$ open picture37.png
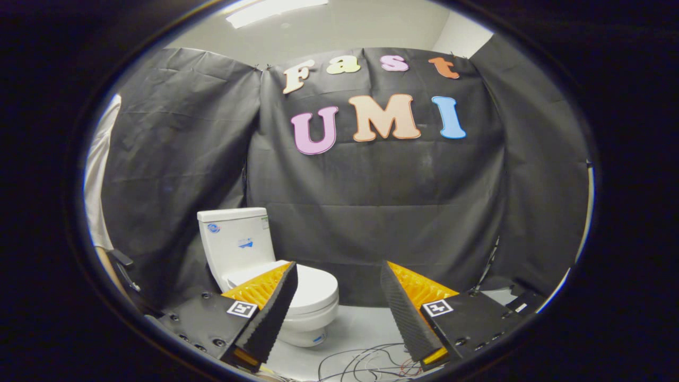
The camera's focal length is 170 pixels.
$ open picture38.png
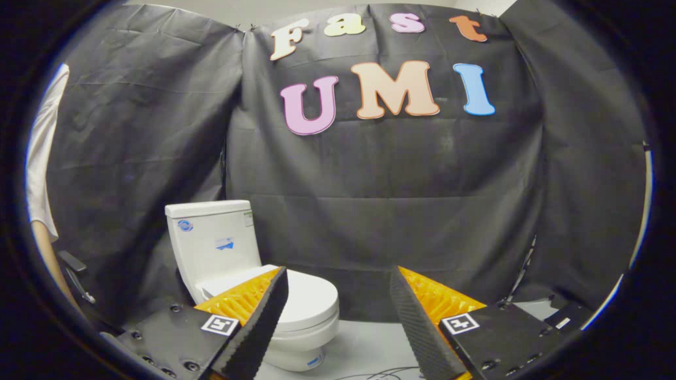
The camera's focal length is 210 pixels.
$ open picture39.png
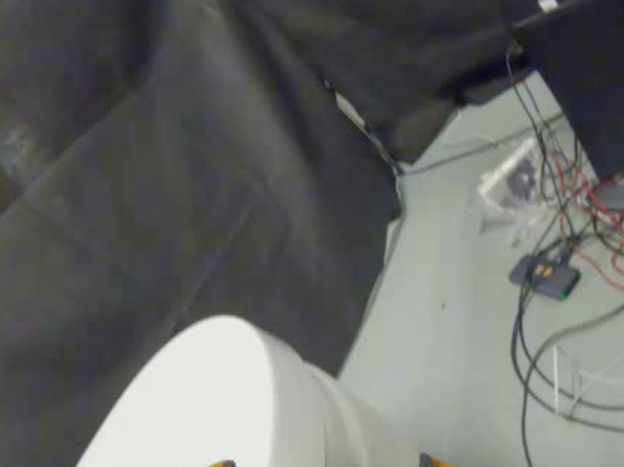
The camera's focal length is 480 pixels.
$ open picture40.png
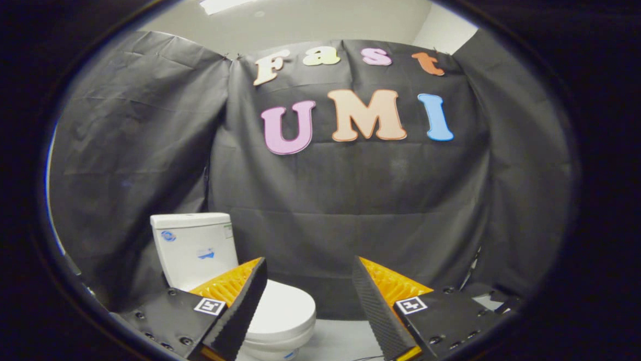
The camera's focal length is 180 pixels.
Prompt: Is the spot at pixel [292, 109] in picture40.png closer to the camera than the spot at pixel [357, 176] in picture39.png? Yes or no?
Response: Yes.

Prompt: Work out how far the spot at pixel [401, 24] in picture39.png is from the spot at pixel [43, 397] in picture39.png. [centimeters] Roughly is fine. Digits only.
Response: 122

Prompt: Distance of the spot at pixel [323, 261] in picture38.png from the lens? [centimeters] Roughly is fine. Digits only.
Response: 94

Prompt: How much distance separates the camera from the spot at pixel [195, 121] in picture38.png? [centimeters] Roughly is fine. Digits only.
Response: 81

